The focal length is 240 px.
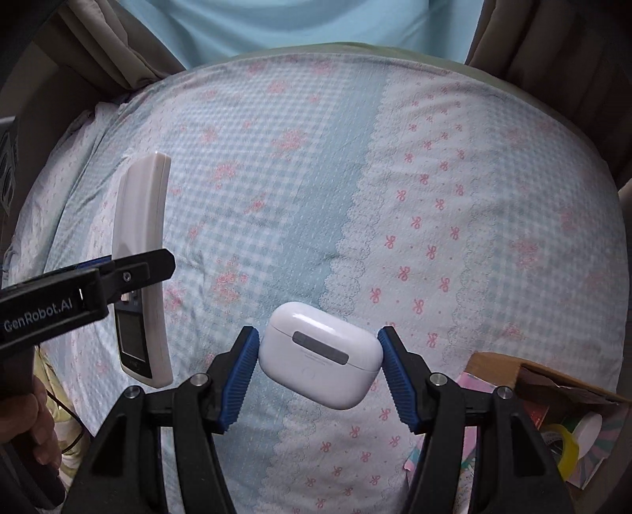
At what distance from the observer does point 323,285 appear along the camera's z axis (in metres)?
0.261

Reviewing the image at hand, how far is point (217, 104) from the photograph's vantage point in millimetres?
371

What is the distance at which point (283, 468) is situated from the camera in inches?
8.53

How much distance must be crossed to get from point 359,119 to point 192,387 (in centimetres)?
36.2

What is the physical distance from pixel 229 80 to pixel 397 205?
0.459m

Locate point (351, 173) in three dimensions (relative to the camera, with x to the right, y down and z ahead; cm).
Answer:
(4.3, -11.9, 28.1)

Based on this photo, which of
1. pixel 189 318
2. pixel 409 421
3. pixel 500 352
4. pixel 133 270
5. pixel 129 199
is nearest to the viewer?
pixel 409 421

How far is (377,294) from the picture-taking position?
0.247m

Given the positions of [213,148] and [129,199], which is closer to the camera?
[129,199]

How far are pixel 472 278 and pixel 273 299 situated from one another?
22.4cm

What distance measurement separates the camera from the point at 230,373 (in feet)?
0.251

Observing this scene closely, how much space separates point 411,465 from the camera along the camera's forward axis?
186mm

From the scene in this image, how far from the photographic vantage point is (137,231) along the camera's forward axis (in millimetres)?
116

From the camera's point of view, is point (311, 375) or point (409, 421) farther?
point (311, 375)

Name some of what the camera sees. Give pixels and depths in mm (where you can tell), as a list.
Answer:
- open cardboard box (553, 379)
- bed (355, 178): 279 mm

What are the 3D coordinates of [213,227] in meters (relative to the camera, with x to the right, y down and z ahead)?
(-0.138, -0.057, 0.302)

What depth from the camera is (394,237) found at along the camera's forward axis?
25.5 cm

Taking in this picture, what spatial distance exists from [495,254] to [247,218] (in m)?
0.307
